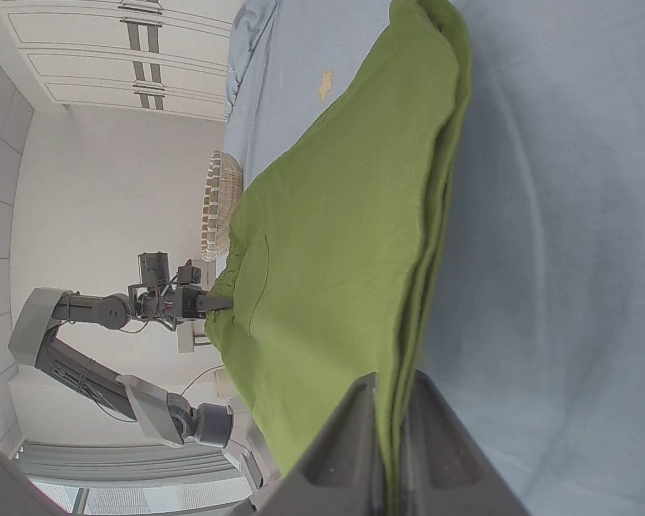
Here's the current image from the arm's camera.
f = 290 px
Give me the range from the camera to the surface at (x=275, y=117). Around 43.6 cm.
Camera-to-surface at (x=568, y=35) range? Looks like 6.2 cm.
Estimate how far from the lens the surface at (x=174, y=360) is. It's 343.9 cm away.
Estimate the distance from the camera to the surface at (x=523, y=436). Close to 8.7 cm.
For this image, determine the depth of the surface at (x=175, y=339). The surface at (x=175, y=339) sits about 340.2 cm away.
which one is more distant the surface at (x=498, y=60) or the surface at (x=566, y=154) The surface at (x=498, y=60) is farther.
